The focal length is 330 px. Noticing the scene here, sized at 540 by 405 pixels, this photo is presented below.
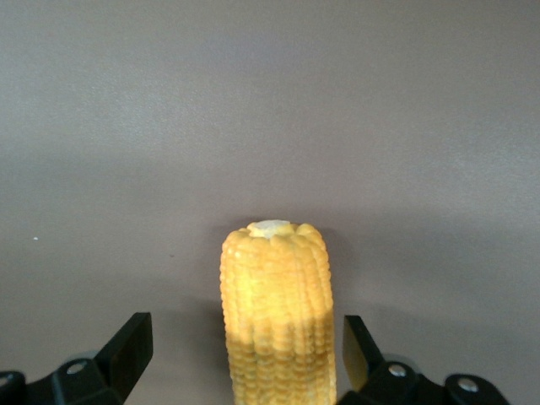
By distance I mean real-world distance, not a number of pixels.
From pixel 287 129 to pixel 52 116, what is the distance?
130mm

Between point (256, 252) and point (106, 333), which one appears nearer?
point (256, 252)

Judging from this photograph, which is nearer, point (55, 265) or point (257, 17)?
point (257, 17)

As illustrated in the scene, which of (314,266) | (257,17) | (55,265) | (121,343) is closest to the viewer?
(121,343)

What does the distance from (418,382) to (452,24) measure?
0.165 metres

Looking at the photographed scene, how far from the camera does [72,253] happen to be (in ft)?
0.612

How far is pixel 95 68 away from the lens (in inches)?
6.90

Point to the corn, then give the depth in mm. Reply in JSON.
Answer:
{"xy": [276, 312], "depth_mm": 135}

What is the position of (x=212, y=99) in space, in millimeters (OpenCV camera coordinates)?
(-32, -55, 173)

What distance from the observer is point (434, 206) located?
17.1 centimetres

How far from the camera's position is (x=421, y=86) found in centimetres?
16.6

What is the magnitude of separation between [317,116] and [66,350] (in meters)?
0.199

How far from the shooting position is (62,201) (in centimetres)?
18.4

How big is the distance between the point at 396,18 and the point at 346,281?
0.455ft

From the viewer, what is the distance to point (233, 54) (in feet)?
0.558

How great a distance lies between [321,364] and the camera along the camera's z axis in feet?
0.473

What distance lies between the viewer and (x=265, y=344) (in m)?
0.136

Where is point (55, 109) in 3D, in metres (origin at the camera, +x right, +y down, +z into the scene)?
(-0.120, -0.052, 0.179)
